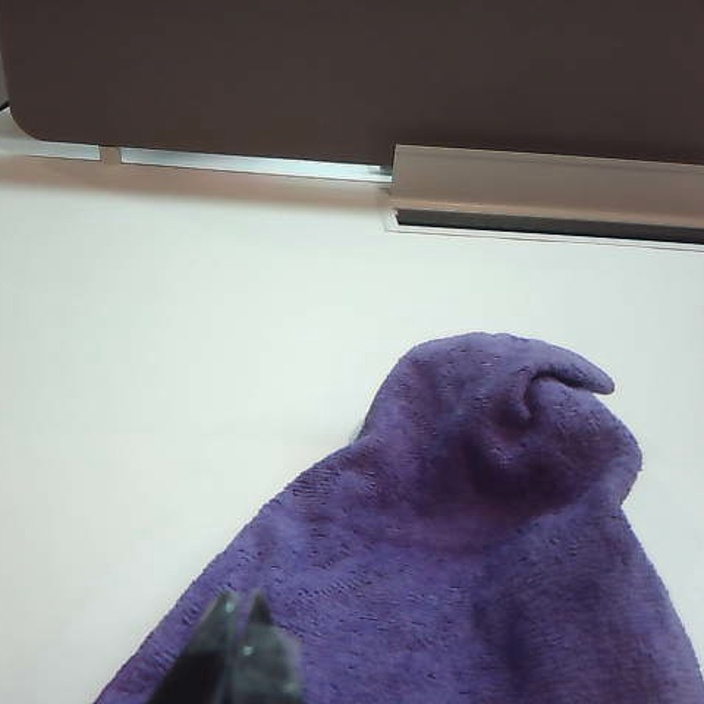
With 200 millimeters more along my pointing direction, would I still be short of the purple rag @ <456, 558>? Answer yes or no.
No.
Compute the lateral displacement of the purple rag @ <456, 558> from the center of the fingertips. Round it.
Right 0.07 meters.
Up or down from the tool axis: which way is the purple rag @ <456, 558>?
Down.
